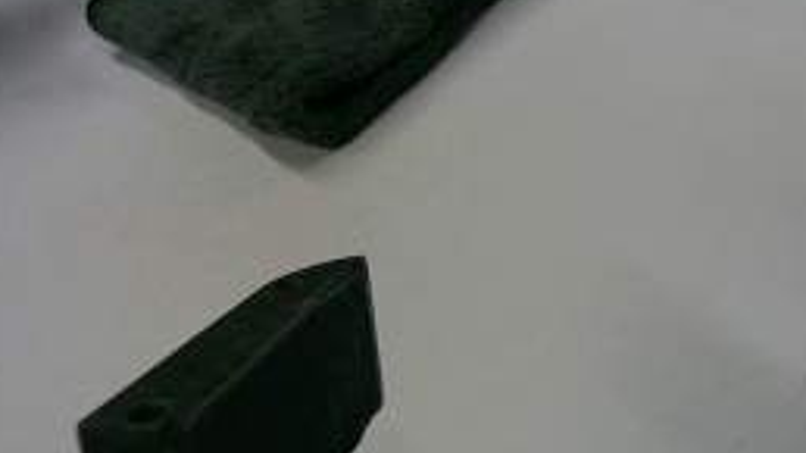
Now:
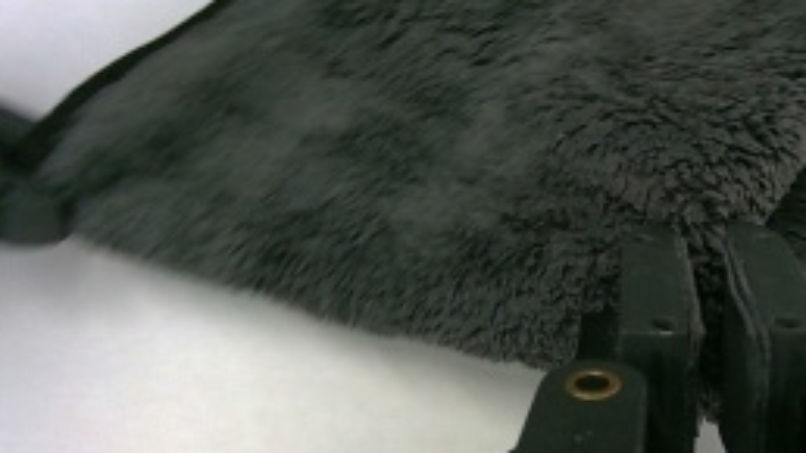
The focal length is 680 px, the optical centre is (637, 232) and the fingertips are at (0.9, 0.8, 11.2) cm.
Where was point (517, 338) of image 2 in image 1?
[282, 117]
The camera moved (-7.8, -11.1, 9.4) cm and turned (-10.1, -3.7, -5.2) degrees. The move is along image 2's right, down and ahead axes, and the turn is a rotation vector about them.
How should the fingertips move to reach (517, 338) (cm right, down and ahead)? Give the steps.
Match in image 1: (282, 117)
Lens distortion: small
Corrected for the turn = (282, 117) rotated by (10.1, 3.7, 5.2) degrees = (337, -37)
Disparity in y = -37 - 338 = -375 px
Pixels from centre = -37 - 232 = -269 px
Depth = (focal length * move down - pixels from centre * move ahead) / disparity = (680 * (-11.1) - (-269) * 9.4) / (-375) = (-7548 - (-2528.6)) / (-375) = -5019.4 / (-375) = 13.4 cm
Right of the camera = (x - centre x) * depth / focal length = (517 - 637) * 13.4 / 680 = -2.4 cm
Down from the camera = (y - centre y) * depth / focal length = (338 - 232) * 13.4 / 680 = 2.1 cm
Offset = (right, down, depth) - fingertips = (-2.4, 2.1, 13.4) - (0.9, 0.8, 11.2) = (-3.3, 1.3, 2.2) cm
Between the fingers? no
